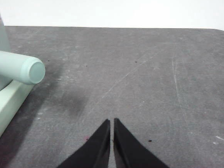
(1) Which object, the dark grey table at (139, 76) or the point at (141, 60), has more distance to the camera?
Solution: the point at (141, 60)
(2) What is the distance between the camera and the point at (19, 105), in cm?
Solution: 26.3cm
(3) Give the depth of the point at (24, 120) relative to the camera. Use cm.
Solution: 27.5cm
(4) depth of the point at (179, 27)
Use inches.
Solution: 26.2in
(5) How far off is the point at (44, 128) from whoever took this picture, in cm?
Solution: 26.2cm
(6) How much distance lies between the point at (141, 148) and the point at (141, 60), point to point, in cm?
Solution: 39.1cm
